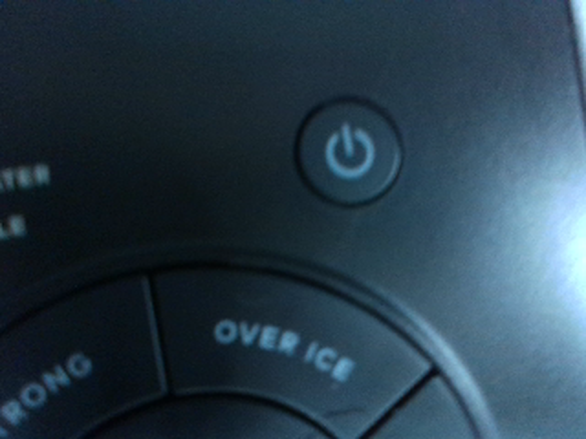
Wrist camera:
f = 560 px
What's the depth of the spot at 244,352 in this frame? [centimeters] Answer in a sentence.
It's about 5.9 centimeters away.
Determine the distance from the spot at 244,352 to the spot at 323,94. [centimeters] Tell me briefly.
approx 2.9 centimeters
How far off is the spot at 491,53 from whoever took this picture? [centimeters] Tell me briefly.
Looks like 6.7 centimeters.
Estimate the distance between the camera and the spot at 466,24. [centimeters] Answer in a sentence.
That's 6.6 centimeters.
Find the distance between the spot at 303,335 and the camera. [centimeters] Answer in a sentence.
The depth is 6.0 centimeters.
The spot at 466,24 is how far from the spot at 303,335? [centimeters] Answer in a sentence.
I get 4.1 centimeters.
